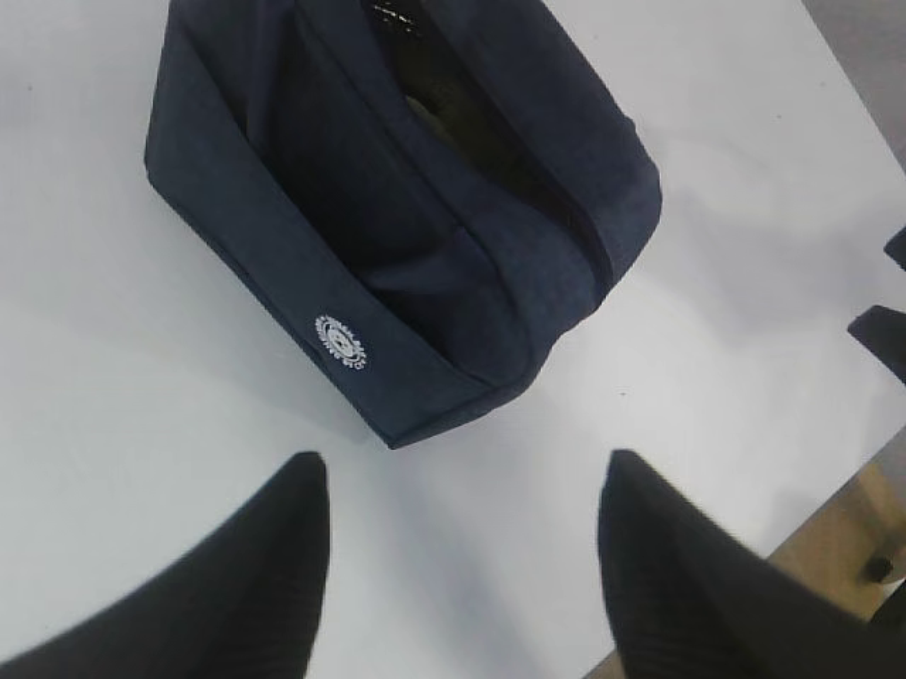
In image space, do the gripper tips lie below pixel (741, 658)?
No.
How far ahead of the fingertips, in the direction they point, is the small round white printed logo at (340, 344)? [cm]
Approx. 22.2 cm.
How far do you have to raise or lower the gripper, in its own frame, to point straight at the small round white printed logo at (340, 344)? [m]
For the arm to point straight at the small round white printed logo at (340, 344), its up/down shift in the end effector's frame is 0.067 m down.
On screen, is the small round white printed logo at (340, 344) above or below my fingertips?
The small round white printed logo at (340, 344) appears above the fingertips in the shot.
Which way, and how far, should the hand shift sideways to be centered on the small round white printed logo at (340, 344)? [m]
0.061 m to the left to line up with the small round white printed logo at (340, 344).
